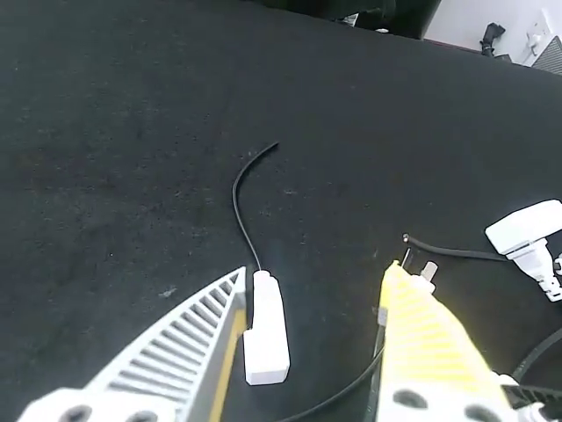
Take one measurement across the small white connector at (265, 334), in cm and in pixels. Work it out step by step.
Physical size ~ 5.7 cm
Endpoints: (262, 270), (268, 383)
Size in pixels = sqrt((268 - 262)**2 + (383 - 270)**2) = 113 px
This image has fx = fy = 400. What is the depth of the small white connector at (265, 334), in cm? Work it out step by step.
Distance = focal length * physical size / size in pixels = 400 * 5.7 / 113 = 20.2 cm
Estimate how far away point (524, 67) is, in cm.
40.3
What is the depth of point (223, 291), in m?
0.115
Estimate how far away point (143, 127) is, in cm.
28.8
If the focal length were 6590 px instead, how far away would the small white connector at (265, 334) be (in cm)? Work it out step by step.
Distance = focal length * physical size / size in pixels = 6590 * 5.7 / 113 = 332.4 cm
